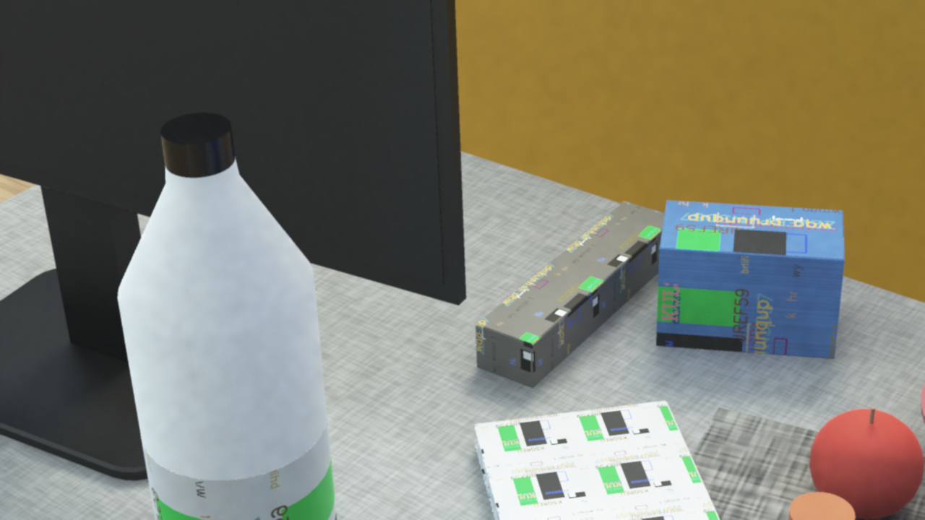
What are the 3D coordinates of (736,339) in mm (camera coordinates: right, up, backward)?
(180, -52, -1080)

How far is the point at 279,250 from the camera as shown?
2.366ft

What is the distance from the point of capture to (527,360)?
3.440ft

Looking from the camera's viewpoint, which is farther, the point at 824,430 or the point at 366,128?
the point at 824,430

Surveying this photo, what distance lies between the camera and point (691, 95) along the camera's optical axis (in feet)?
4.92

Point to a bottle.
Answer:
[224,345]

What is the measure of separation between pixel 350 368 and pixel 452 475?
0.436ft

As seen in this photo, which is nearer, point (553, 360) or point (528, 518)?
point (528, 518)

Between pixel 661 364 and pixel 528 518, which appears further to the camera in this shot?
pixel 661 364

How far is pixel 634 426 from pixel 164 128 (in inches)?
15.95

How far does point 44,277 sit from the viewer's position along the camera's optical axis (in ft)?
3.86

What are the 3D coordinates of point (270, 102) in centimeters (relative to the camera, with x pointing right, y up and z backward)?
(-10.4, 8.6, -89.0)

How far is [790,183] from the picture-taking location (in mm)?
1475

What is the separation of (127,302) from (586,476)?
33.8 centimetres

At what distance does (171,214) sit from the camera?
0.70m

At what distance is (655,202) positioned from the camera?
158.2cm

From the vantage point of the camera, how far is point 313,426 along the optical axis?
0.76 meters

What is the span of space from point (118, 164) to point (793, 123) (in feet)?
2.24
